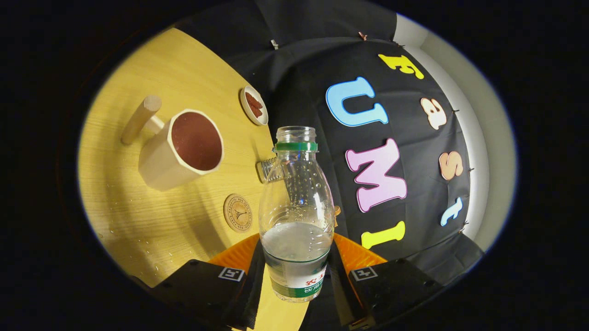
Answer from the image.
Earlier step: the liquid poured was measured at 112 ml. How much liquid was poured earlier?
The liquid poured earlier was 112 ml.
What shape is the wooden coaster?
Round
distance camera the spot located at 297,211
[cm] A rough figure will do.
The distance from the camera to the spot located at 297,211 is 10 cm.
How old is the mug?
Can't tell from the photo.
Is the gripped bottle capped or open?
Open, no cap
How far apart are the point at 386,122 and the round coaster located at 238,213 in real space, point to point, in cm? A rough figure will do.
The distance of the point at 386,122 from the round coaster located at 238,213 is about 78 cm.
